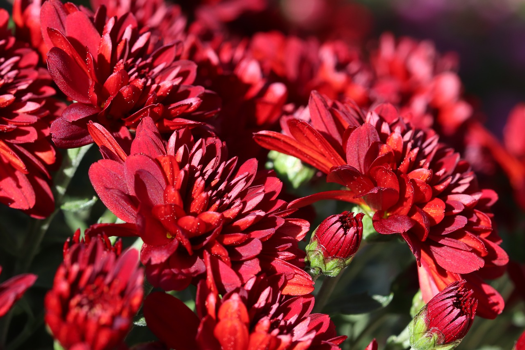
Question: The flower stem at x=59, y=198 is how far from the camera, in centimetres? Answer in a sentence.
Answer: The range from the camera to the flower stem at x=59, y=198 is 15.9 centimetres.

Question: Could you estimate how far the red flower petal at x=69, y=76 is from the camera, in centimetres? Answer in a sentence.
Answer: From the lens, the red flower petal at x=69, y=76 is about 14.3 centimetres away.

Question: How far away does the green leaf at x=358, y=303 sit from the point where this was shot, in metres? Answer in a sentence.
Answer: The estimated depth of the green leaf at x=358, y=303 from the camera is 0.168 metres.

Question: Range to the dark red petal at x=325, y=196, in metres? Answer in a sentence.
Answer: Relative to the camera, the dark red petal at x=325, y=196 sits at a depth of 0.149 metres.

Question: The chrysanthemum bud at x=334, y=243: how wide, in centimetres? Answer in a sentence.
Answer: The chrysanthemum bud at x=334, y=243 measures 0.9 centimetres across.

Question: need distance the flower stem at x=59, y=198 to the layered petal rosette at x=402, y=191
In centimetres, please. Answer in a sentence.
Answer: The estimated distance from the layered petal rosette at x=402, y=191 to the flower stem at x=59, y=198 is 7.3 centimetres.

